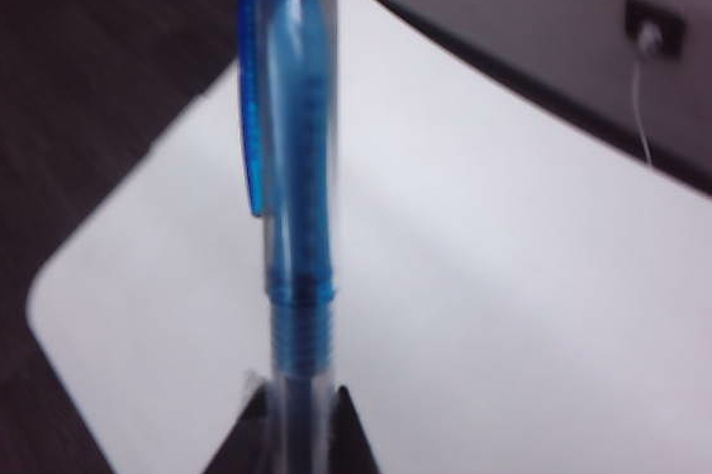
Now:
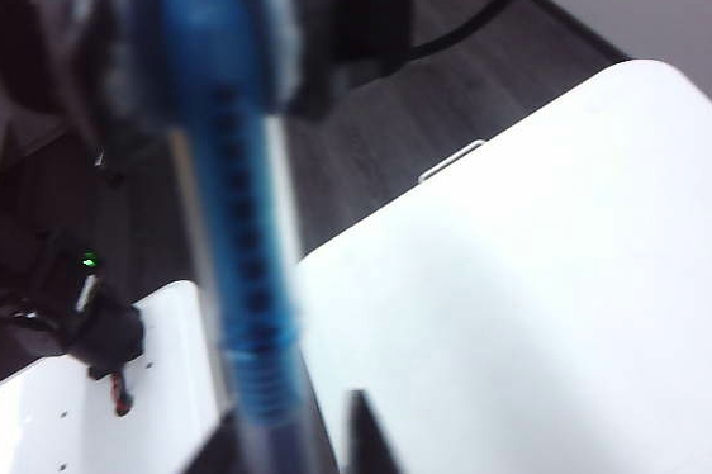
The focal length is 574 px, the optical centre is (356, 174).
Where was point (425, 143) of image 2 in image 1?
hidden
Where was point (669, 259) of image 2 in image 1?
[381, 163]
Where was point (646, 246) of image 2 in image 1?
[362, 157]
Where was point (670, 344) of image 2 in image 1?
[392, 238]
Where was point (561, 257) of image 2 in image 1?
hidden
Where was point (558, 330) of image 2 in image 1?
hidden
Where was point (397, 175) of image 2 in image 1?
hidden
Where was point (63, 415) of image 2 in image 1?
out of view
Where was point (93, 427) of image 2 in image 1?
out of view
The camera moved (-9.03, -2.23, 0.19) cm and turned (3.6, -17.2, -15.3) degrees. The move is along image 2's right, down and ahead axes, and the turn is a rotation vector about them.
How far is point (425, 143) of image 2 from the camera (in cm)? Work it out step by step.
Match in image 1: hidden, so can't triangulate
Depth by eye ≈ 153.9 cm
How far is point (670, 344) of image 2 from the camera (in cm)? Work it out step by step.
Match in image 1: (392, 238)
Lens distortion: small
Without the rotation = (392, 238) rotated by (-3.6, 17.2, 15.3) degrees = (548, 312)
Disparity in x = 548 − 670 = -122 px
Pixels from centre = 548 − 356 = 192 px
Depth = (focal length × move right − pixels from centre × move ahead) / disparity = (574 × (-9.03) − 192 × 0.19) / (-122) = (-5183.22 − 36.48) / (-122) = -5219.7 / (-122) = 42.8 cm
